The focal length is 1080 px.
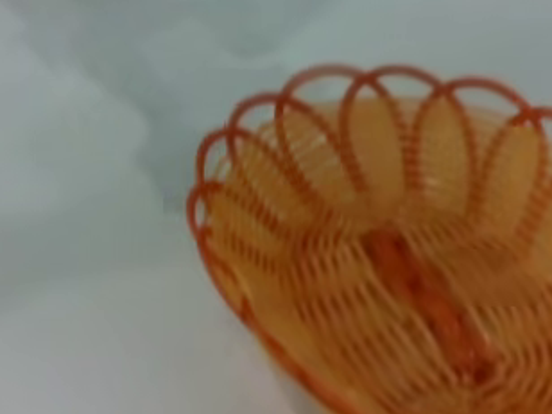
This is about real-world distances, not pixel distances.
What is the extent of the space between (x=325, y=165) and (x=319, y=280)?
0.049 meters

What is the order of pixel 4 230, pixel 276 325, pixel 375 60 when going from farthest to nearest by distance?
pixel 375 60 > pixel 4 230 > pixel 276 325

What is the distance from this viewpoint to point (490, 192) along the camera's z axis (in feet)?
1.313

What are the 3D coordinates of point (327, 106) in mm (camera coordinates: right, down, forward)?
(19, -38, 409)

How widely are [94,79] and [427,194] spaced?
7.62 inches

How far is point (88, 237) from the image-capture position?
1.434 ft

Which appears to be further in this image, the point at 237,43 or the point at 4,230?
the point at 237,43

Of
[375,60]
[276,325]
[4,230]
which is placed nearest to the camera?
[276,325]

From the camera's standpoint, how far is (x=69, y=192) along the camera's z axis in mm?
460

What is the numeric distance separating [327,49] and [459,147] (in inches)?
5.67

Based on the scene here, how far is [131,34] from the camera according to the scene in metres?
0.556

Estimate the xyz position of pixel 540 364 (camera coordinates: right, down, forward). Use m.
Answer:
(0.086, 0.052, 0.353)

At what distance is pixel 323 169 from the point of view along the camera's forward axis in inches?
16.11

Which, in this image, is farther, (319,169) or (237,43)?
(237,43)

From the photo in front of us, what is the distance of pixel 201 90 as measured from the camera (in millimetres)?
512

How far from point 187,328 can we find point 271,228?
48 millimetres

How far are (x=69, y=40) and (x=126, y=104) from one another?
0.071m

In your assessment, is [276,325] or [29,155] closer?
[276,325]

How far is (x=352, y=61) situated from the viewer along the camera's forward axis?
0.521 meters

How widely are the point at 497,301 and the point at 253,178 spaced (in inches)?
3.82

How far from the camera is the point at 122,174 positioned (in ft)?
1.531

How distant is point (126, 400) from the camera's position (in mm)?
370

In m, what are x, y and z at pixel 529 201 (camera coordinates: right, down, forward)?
(0.091, -0.002, 0.388)
